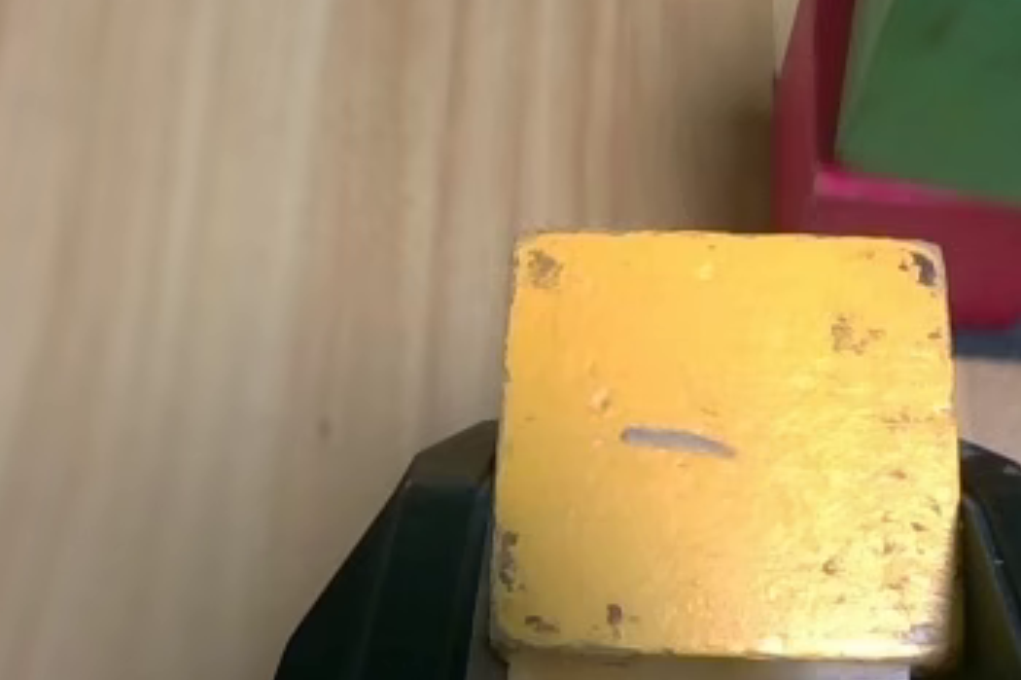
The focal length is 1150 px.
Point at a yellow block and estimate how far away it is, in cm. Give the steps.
Pixel: (730, 480)
Opposite edges: (501, 452), (959, 467)
Size in pixels = √((959 - 501)² + (467 - 452)²) = 458 px
Physical size ≈ 4.1 cm
Distance = focal length × physical size / size in pixels = 1150 × 4.1 / 458 = 10.3 cm
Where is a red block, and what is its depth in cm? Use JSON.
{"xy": [1002, 252], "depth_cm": 16.0}
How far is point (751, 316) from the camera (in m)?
0.11
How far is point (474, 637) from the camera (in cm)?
8.9
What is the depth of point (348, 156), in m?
0.19
